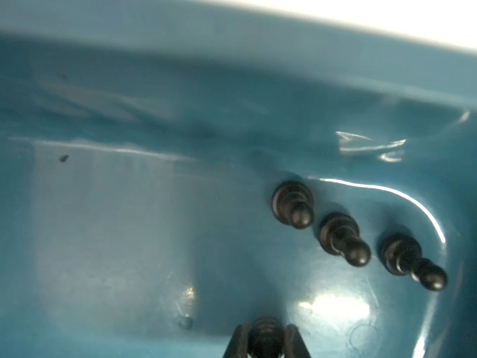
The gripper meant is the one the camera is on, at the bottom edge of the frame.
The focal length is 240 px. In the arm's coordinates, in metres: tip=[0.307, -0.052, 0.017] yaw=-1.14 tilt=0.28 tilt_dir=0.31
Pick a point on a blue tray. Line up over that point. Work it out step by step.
Blue tray: pixel (116, 237)
Spot straight below the gripper: (264, 342)
Error right in the image ≈ -0.057 m
Error up in the image ≈ 0.039 m
Image right, in the arm's axes = (cos(yaw), sin(yaw)) = (cos(-1.14), sin(-1.14)) = (0.418, -0.909)
Image up, in the arm's axes = (-sin(yaw), cos(yaw)) = (0.909, 0.418)
Move = error right * image right + error up * image up = -0.057 * (0.418, -0.909) + 0.039 * (0.909, 0.418) = (0.012, 0.068) m
New position = tip + move = (0.307, -0.052) + (0.012, 0.068) = (0.319, 0.016) m
Length of the move = sqrt(0.012^2 + 0.068^2) = 0.069 m
Lined up already (within 0.02 m)? 0.069 >= 0.02, so no
